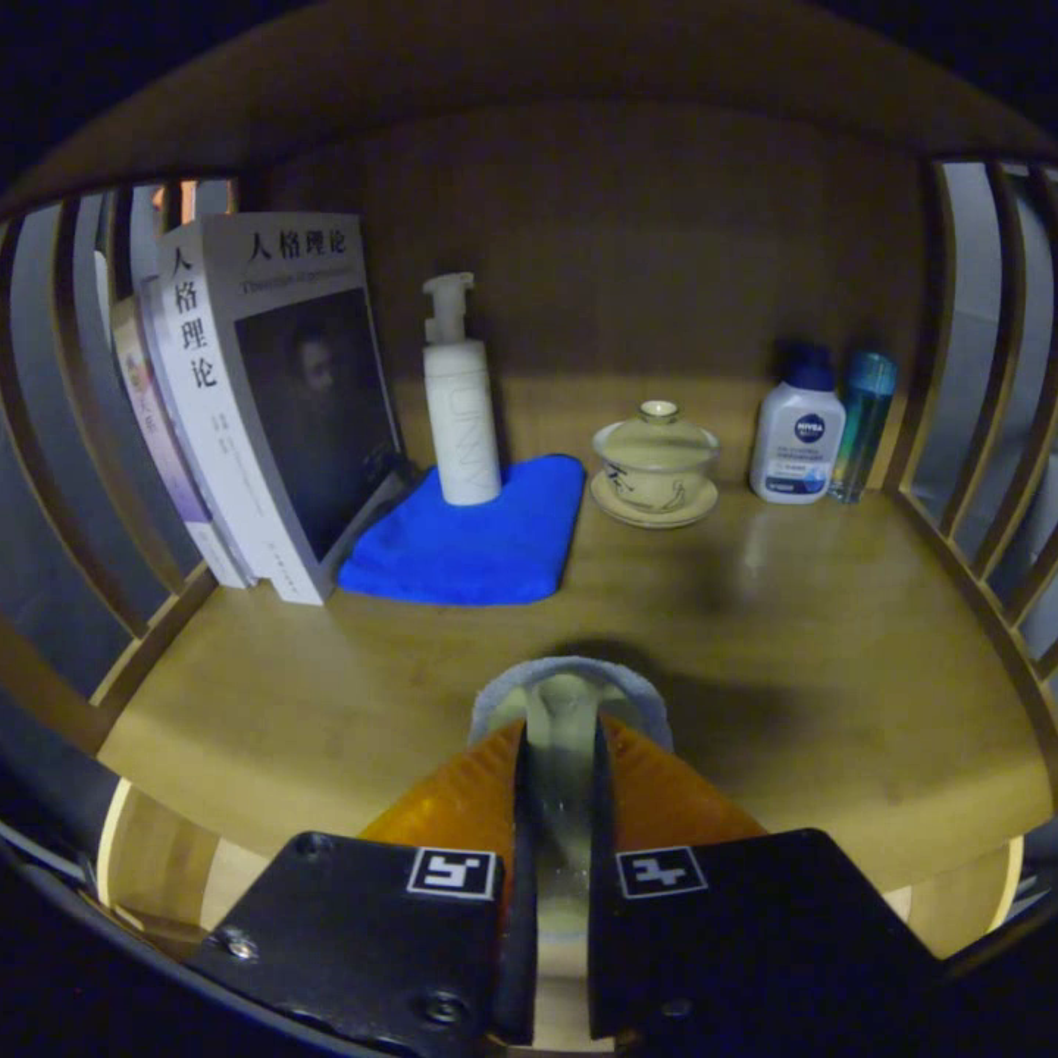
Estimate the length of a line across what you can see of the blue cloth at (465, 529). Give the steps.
Actual size ≈ 12.8 cm
Edge pixels: (369, 529), (572, 529)
Size in the image = 572 - 369 = 203 px
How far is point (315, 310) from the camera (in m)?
0.223
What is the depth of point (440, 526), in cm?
29.3
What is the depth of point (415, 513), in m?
0.308
